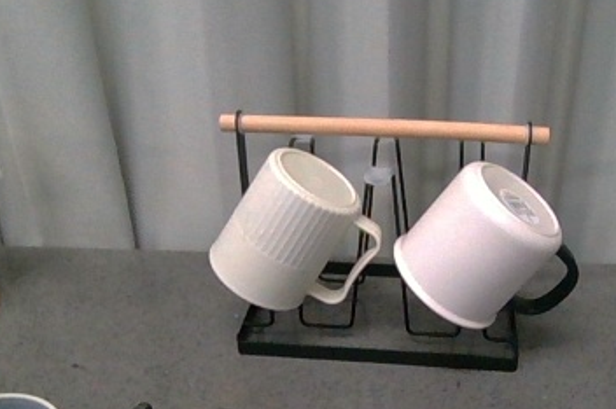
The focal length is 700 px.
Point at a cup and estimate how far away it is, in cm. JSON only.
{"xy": [296, 212], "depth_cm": 48.0}
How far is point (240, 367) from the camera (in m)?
0.56
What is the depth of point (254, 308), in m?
0.61
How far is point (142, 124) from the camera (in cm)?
66.7
